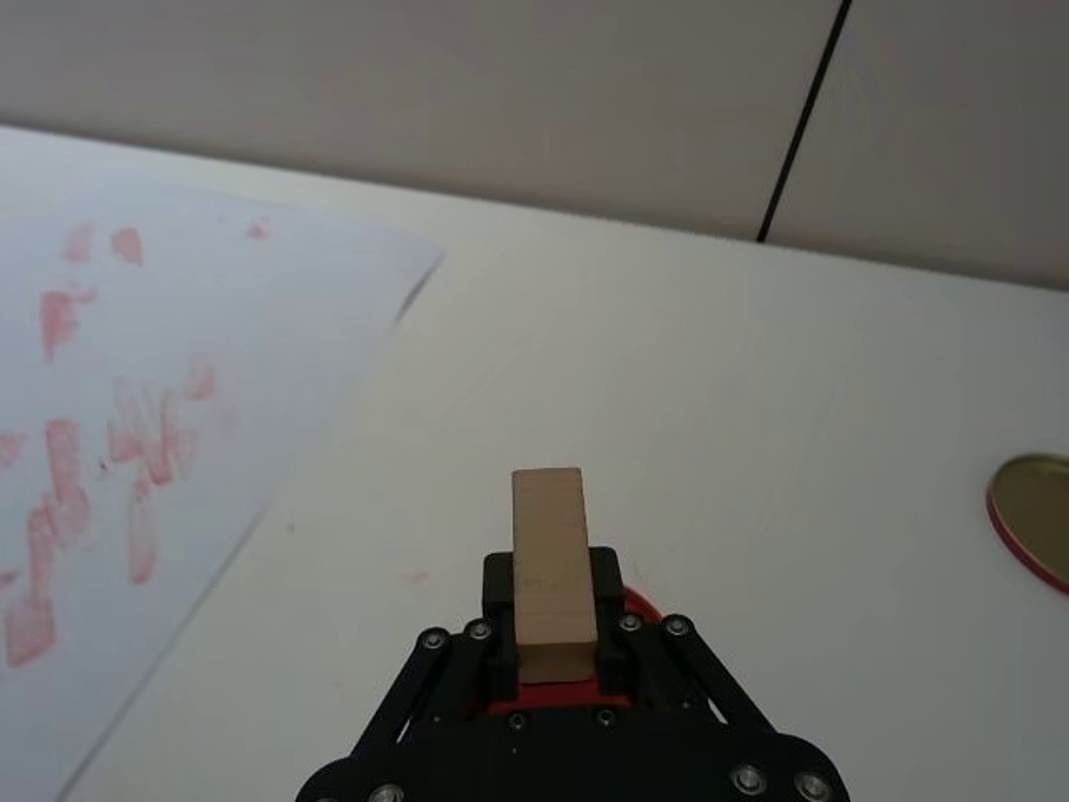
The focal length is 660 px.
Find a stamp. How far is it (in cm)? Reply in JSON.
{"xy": [548, 542], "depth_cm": 16.1}
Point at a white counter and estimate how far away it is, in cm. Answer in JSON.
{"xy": [717, 386], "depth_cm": 27.7}
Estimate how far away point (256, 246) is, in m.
0.320
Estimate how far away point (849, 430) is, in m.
0.267
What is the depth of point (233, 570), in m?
0.215
